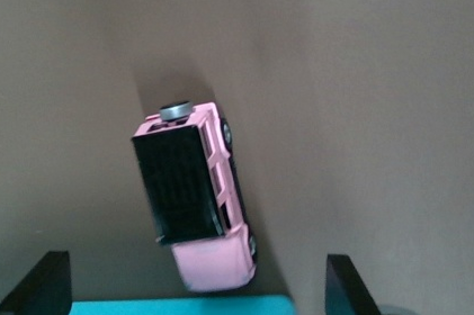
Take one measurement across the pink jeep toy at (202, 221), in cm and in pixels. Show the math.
Actual span ≈ 12.1 cm
Endpoints: (173, 104), (219, 289)
Span in the image = √((219 - 173)² + (289 - 104)²) = 191 px
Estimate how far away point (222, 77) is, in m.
0.287
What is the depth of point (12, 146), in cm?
32.4
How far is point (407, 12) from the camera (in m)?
0.261
